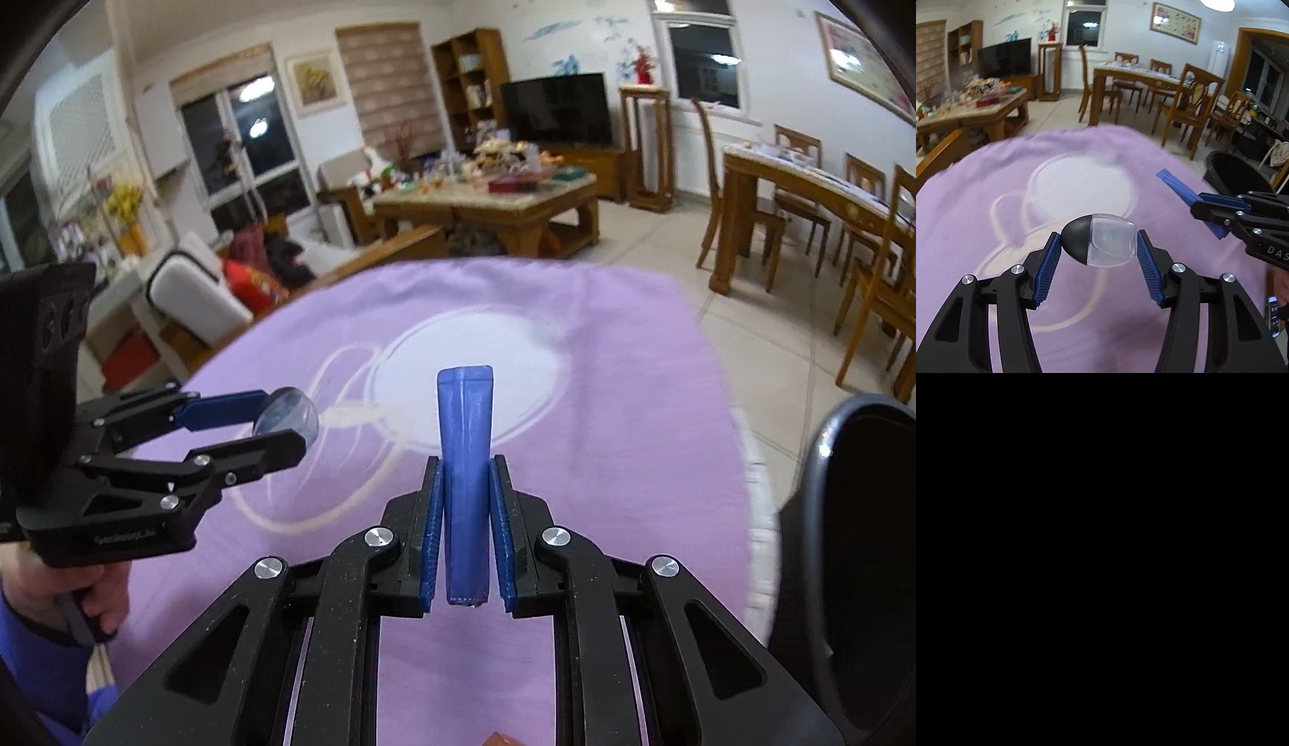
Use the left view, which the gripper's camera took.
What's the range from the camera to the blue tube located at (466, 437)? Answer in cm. About 13.6 cm
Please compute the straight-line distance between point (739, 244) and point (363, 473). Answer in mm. About 2637 mm
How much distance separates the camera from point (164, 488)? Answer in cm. About 10.0 cm
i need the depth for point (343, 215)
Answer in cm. About 284.5 cm
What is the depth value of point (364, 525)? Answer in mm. About 197 mm
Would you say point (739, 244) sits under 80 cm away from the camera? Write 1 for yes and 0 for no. 0
